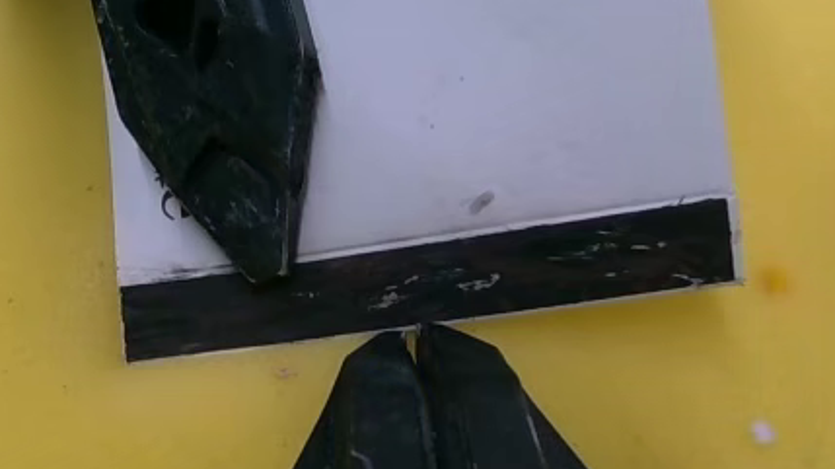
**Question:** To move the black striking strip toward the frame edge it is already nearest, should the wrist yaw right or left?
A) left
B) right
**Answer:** A

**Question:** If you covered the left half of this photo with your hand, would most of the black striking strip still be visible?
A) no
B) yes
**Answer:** B

